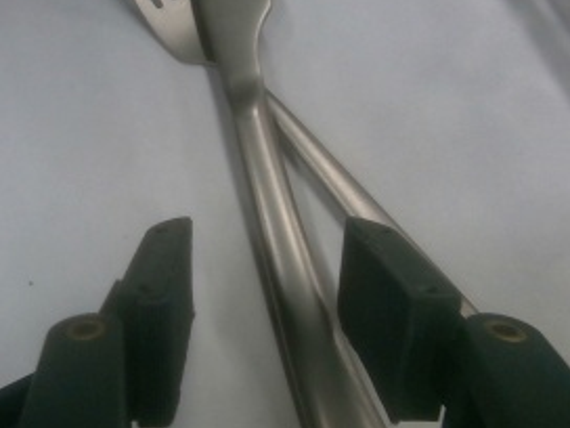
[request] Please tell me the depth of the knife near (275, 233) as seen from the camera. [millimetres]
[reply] 125
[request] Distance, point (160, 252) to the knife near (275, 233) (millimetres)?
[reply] 47
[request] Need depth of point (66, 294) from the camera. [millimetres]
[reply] 117
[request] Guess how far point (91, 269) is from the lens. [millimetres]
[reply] 120
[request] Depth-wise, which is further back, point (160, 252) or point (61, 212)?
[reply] point (61, 212)
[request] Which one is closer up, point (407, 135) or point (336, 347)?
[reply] point (336, 347)
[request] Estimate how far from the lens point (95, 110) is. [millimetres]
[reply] 133
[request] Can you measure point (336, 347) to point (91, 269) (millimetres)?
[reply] 68
